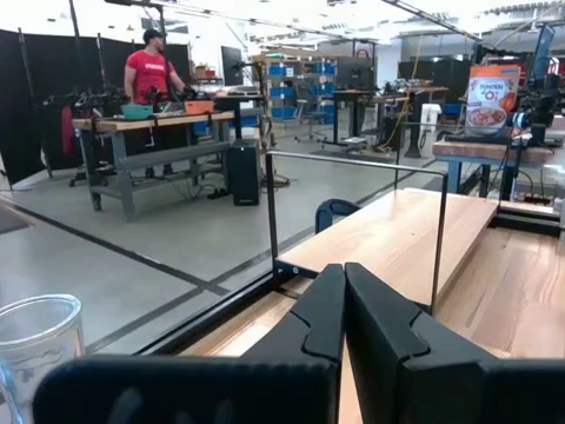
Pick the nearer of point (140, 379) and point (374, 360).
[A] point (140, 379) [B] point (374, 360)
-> [A]
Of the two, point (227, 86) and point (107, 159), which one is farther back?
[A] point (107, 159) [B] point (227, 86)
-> [B]
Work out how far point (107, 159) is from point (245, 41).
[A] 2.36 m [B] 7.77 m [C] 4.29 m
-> [A]
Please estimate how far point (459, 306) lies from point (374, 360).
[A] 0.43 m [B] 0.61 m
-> [A]
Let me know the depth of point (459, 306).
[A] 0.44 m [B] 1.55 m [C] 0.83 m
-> [A]
